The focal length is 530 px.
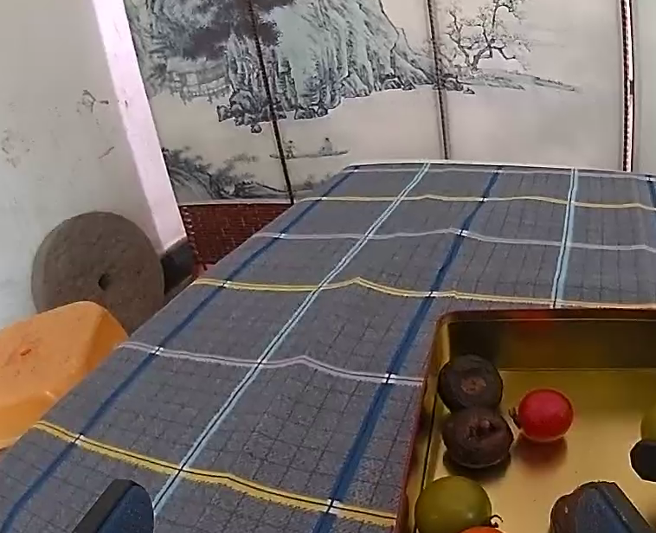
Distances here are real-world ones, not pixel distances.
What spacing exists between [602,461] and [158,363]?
34.0 cm

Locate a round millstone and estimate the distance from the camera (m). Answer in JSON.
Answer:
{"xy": [97, 274], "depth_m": 1.568}

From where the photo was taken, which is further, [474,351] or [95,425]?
[95,425]

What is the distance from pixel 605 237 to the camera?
47.8cm

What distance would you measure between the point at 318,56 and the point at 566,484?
4.286 feet

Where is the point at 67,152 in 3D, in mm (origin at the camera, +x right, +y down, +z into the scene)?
(-838, -385, 1550)

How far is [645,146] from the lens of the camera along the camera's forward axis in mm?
880

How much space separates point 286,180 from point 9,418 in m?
1.08

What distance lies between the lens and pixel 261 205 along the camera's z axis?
5.529 feet

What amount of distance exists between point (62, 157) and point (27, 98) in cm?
23.6

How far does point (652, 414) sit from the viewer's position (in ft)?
0.67

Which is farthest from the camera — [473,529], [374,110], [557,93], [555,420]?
[374,110]

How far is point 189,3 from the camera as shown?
142.6 centimetres

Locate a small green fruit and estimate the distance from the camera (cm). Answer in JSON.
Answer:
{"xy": [453, 510], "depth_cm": 21.2}

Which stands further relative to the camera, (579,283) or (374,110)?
(374,110)

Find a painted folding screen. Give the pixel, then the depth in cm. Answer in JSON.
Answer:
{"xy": [447, 8], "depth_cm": 111.4}

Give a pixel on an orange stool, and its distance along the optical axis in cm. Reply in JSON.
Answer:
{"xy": [36, 375], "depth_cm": 74.8}

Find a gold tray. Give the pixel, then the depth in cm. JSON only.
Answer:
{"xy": [569, 337], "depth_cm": 30.7}

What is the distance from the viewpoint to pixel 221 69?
149.7 centimetres

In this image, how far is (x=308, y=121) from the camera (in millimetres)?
1462

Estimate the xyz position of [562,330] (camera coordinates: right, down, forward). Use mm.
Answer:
(145, 38, 307)

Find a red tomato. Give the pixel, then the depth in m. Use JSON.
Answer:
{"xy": [544, 414], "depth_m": 0.262}

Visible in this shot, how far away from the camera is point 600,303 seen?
1.258ft
